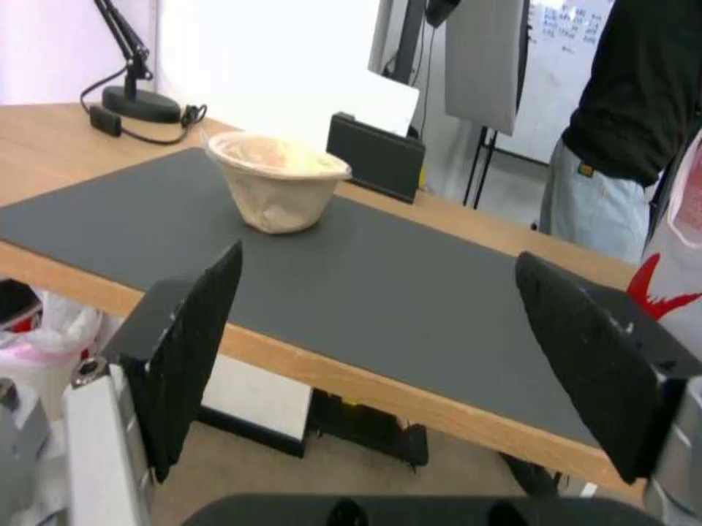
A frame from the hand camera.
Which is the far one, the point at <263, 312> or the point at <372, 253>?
the point at <372, 253>
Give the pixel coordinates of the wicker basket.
I don't see a wicker basket.
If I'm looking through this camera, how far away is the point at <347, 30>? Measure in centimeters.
82cm
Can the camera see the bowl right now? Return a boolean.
true
